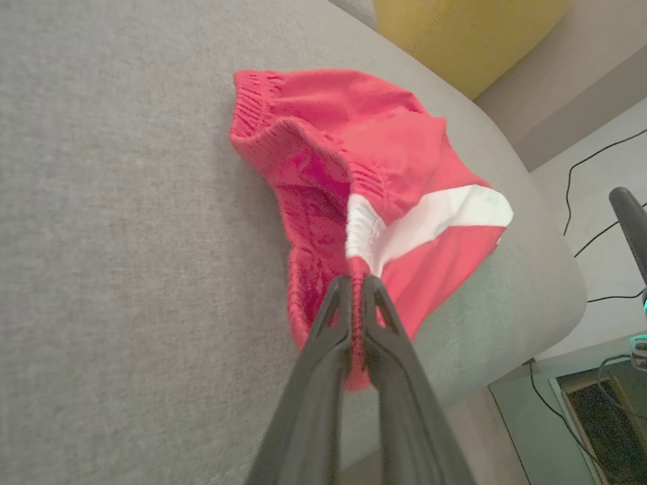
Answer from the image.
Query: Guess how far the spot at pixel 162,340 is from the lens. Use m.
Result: 0.141
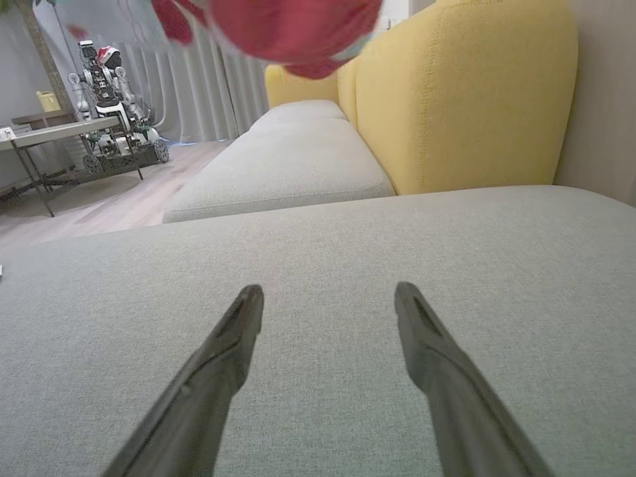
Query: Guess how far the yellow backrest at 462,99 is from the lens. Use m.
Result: 0.564
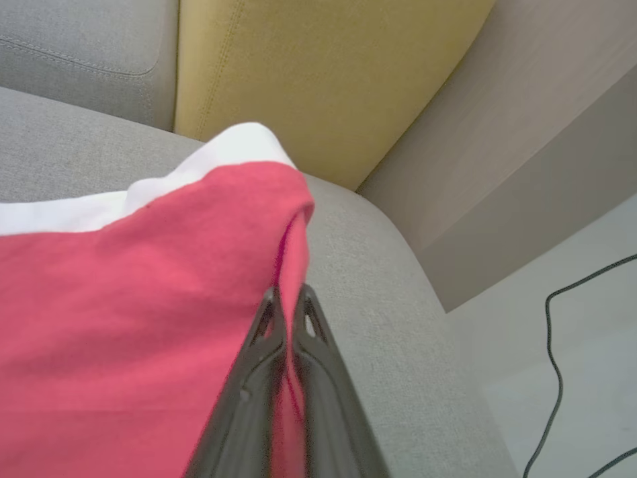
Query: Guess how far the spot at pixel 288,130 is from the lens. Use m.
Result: 0.402
